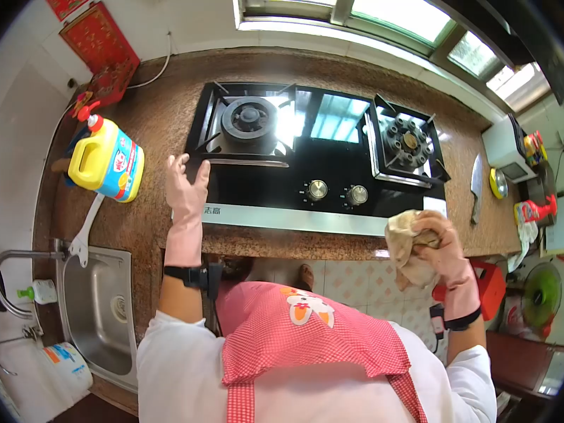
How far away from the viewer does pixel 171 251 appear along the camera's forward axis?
0.33m

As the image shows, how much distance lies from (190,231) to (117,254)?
0.30m

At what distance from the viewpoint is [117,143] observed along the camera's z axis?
0.34 m

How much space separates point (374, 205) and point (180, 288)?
112.5 cm

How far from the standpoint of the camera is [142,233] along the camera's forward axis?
448 mm

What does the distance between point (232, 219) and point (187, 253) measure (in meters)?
0.14

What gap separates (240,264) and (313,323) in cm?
88.0

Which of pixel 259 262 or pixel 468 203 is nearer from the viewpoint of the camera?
pixel 468 203

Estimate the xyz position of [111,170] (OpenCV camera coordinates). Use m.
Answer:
(-0.350, -0.088, 0.336)

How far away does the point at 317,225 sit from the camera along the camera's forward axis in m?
0.46

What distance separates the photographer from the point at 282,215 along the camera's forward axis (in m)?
0.46

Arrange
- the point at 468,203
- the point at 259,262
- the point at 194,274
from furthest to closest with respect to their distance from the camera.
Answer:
the point at 259,262
the point at 468,203
the point at 194,274

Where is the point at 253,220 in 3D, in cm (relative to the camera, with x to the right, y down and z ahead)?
(-5.9, 1.8, 45.3)

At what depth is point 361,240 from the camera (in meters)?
0.48

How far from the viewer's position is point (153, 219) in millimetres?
458

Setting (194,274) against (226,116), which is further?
(226,116)

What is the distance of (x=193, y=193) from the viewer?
0.35 metres

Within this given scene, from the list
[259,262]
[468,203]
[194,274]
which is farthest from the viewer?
[259,262]

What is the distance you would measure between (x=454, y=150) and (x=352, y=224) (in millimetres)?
519

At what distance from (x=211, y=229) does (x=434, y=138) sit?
0.64 m

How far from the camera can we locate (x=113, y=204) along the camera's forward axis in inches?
17.86

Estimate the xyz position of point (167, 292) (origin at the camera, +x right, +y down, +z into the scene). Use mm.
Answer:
(-190, 132, 303)
